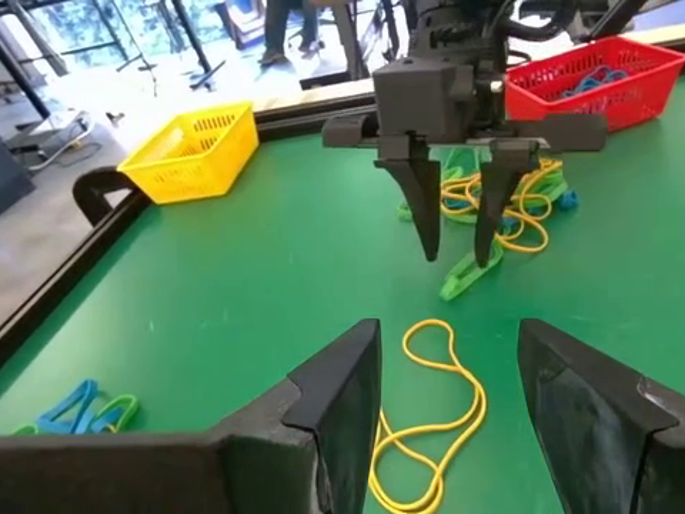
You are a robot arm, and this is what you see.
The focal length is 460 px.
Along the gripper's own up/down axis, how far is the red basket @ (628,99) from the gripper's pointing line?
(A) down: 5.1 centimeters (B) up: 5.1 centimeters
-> B
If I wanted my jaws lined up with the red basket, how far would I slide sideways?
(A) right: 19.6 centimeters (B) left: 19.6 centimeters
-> A
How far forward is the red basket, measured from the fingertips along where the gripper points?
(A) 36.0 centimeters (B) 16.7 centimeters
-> A
